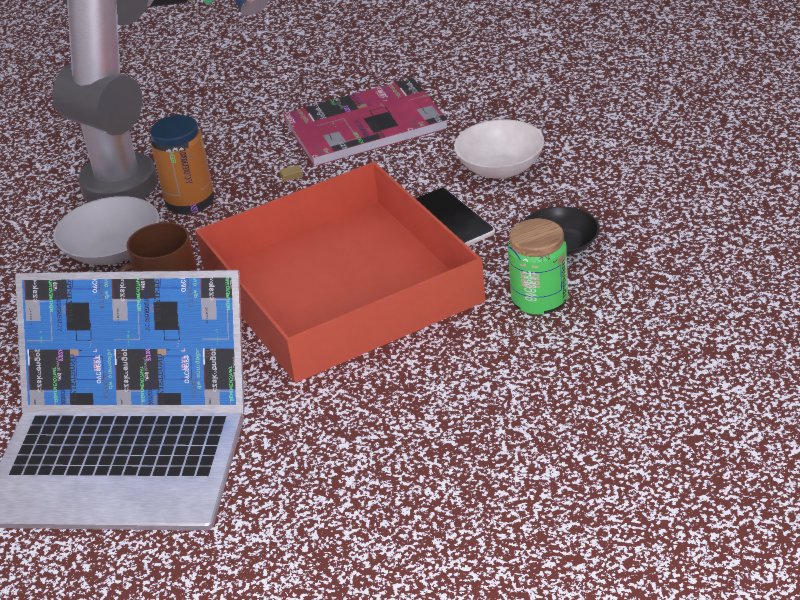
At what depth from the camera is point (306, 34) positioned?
9.288 ft

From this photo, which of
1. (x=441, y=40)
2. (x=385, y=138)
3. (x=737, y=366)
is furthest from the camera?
(x=441, y=40)

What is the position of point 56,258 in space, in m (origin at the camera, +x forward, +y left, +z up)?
(2.323, 0.530, 0.064)

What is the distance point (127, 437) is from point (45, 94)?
1008 millimetres

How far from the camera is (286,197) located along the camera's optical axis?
225.9cm

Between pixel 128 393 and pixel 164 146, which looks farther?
pixel 164 146

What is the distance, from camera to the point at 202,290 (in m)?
1.97

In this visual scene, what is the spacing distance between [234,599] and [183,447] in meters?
0.27

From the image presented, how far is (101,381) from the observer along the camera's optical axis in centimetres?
199.9

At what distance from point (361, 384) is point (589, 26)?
1.03 meters

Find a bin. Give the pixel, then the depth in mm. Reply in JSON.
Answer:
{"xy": [342, 269], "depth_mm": 2220}

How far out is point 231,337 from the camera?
1.97 meters

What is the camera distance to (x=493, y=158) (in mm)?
2417

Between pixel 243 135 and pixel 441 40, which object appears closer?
pixel 243 135

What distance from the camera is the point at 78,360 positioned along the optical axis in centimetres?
200.1

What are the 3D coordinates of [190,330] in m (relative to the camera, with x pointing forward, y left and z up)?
(1.974, 0.275, -0.040)

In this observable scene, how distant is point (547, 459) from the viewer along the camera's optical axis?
73.43 inches

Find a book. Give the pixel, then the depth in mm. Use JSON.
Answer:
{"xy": [364, 121], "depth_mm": 2522}

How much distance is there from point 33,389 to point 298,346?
1.183 ft
